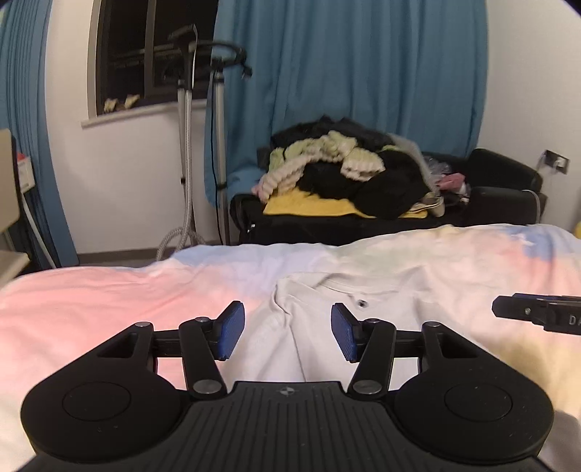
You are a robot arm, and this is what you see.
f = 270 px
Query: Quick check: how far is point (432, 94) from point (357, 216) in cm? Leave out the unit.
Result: 102.9
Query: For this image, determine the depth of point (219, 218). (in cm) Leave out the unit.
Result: 106.7
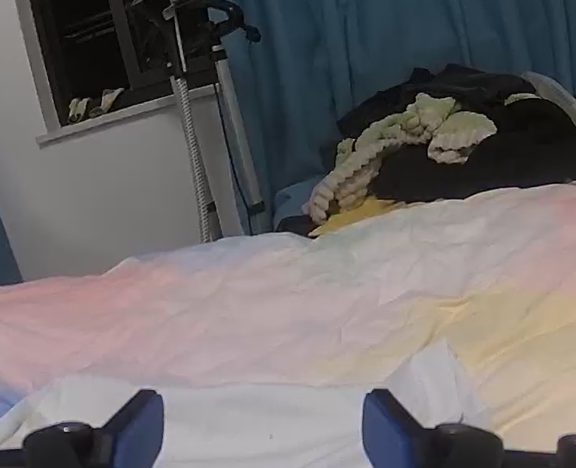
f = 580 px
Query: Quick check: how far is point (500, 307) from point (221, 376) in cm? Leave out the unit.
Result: 25.2
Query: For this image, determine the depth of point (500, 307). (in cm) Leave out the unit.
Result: 49.0
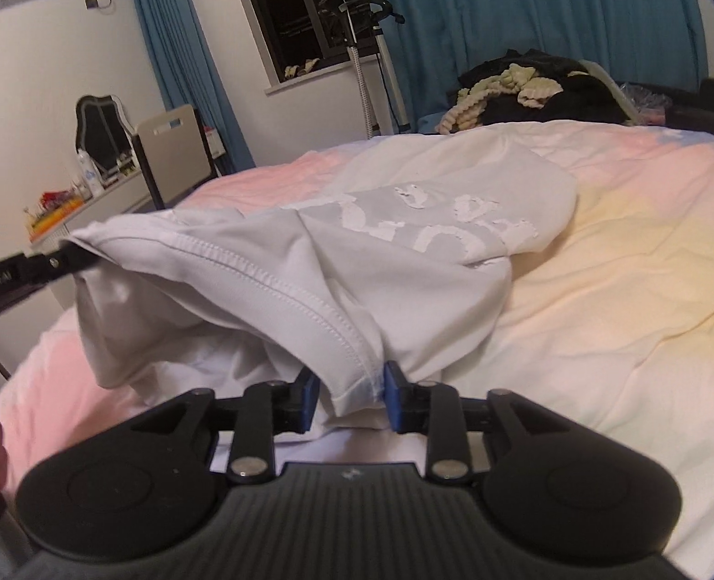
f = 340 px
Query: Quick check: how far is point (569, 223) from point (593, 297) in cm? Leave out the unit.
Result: 11.1
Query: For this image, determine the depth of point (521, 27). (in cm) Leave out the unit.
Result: 101.8
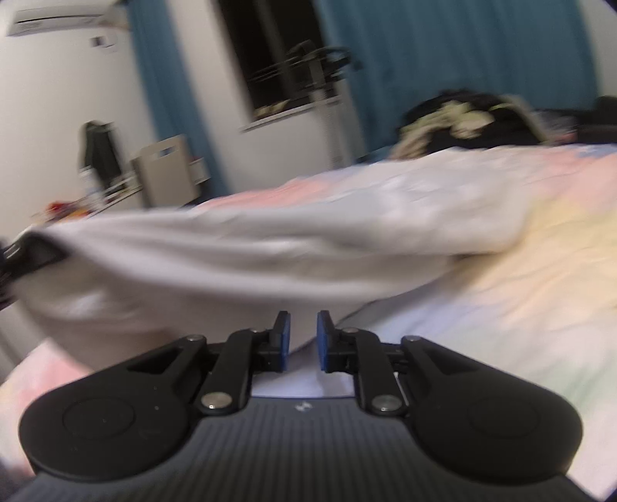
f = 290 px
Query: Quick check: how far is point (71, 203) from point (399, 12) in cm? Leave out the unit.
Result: 196.9
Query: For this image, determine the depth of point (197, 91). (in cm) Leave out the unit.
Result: 170.7
